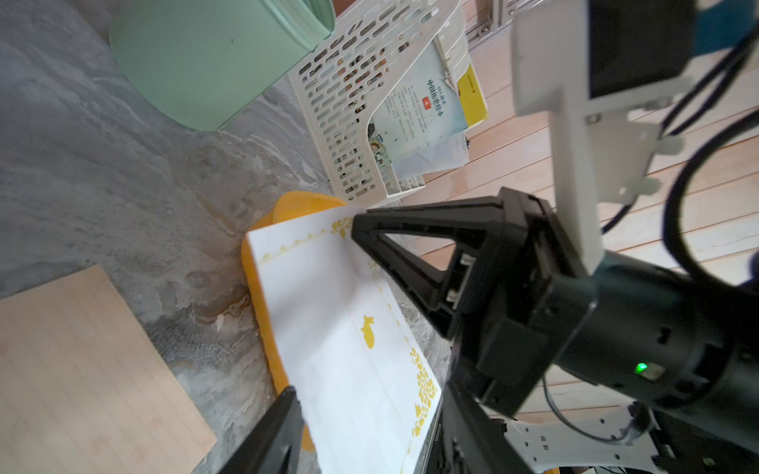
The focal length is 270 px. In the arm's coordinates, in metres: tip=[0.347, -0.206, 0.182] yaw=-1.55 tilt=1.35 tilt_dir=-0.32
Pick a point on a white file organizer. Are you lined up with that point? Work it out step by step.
White file organizer: pixel (344, 79)
Going straight down, the gripper lands at: (154, 430)
Gap right in the image ≈ 0.021 m
Gap up in the image ≈ 0.414 m
Image right, in the arm's axes = (cos(yaw), sin(yaw)) = (cos(-1.55), sin(-1.55)) = (0.021, -1.000)
Image up, in the arm's axes = (-sin(yaw), cos(yaw)) = (1.000, 0.021)
Move = gap right × image right + gap up × image up = 0.021 × (0.021, -1.000) + 0.414 × (1.000, 0.021) = (0.414, -0.012) m
Target = tip + move = (0.347, -0.206) + (0.414, -0.012) = (0.761, -0.218) m
Length of the move = √(0.414² + (-0.012)²) = 0.414 m
Lined up (within 0.02 m)? 0.414 ≥ 0.02, so no
